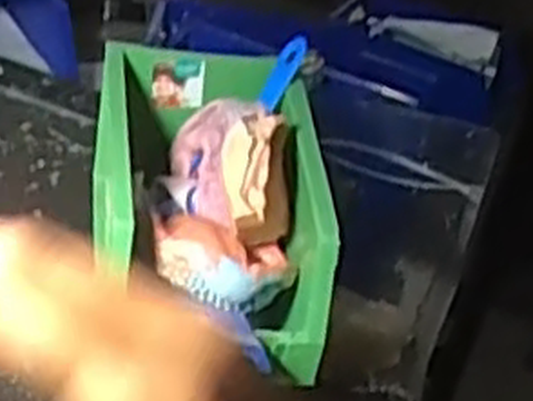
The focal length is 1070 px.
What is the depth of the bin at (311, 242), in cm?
51.7
